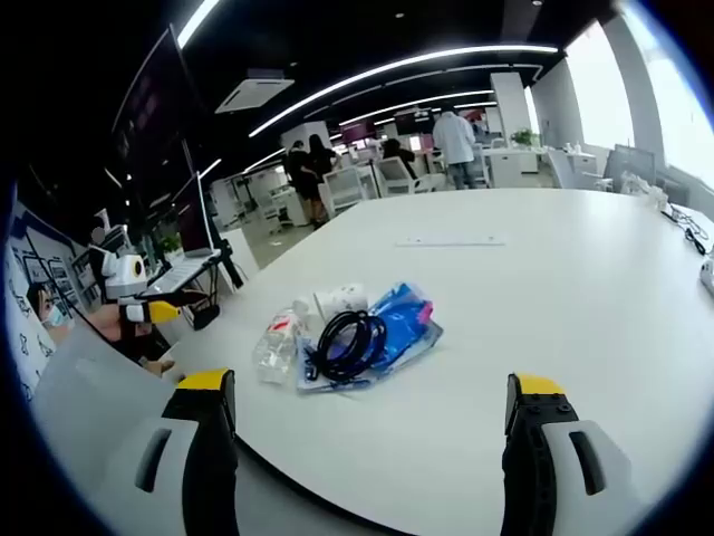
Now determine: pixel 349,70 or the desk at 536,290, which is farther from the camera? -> The farther one is pixel 349,70.
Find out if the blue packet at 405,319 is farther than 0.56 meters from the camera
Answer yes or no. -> no
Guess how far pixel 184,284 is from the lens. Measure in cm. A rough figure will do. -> It's roughly 47 centimeters from the lens.
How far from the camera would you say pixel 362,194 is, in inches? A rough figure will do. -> The camera is 119 inches from pixel 362,194.
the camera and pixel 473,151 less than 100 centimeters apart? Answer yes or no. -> no
